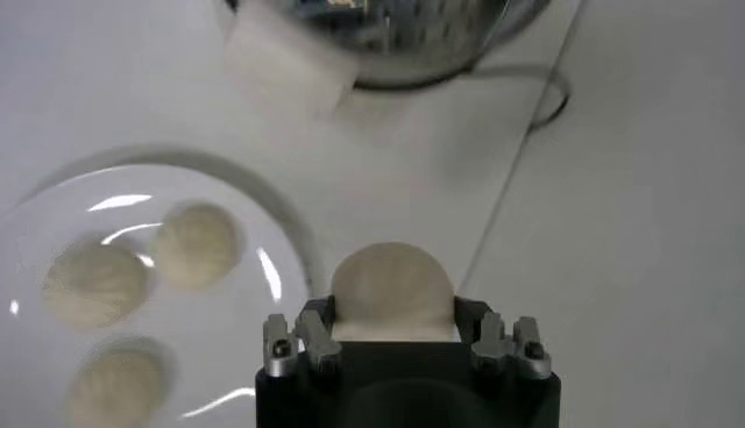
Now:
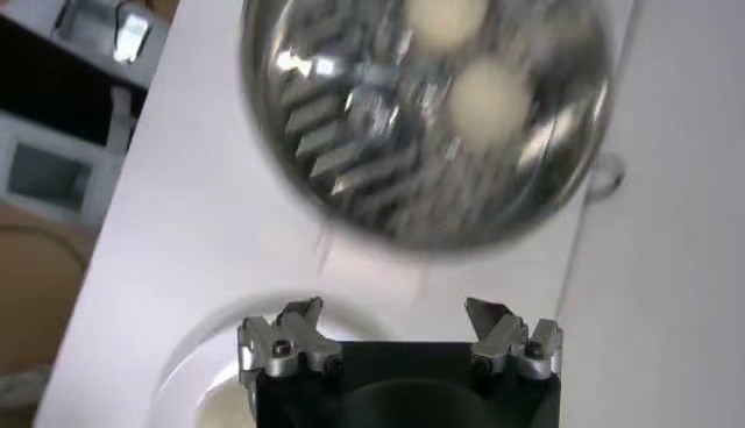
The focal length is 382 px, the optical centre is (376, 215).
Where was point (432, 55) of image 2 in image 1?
out of view
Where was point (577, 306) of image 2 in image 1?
[472, 259]
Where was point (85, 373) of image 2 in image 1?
out of view
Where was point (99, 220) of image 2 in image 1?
out of view
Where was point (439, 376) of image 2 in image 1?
on the gripper
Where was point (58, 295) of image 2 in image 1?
out of view
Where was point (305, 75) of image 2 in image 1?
out of view
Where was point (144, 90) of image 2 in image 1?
out of view
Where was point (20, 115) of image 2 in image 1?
out of view
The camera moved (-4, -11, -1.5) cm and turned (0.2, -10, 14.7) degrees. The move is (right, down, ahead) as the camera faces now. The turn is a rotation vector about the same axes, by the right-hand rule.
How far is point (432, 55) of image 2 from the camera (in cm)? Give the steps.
Same point in image 1: out of view, so can't triangulate
Depth ≈ 35.6 cm
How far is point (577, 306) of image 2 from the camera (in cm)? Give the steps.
Same point in image 1: (472, 259)
Lens distortion: small
Corrected for the turn = (472, 259) rotated by (-0.2, 10, -14.7) degrees = (555, 227)
Parallax in y = 227 - 306 = -79 px
Pixels from centre = 227 - 215 = 12 px
Depth = (focal length * move down - pixels from centre * move ahead) / parallax = (382 * (-11) - 12 * (-1.5)) / (-79) = (-4202 - (-18)) / (-79) = -4184 / (-79) = 53.0 cm
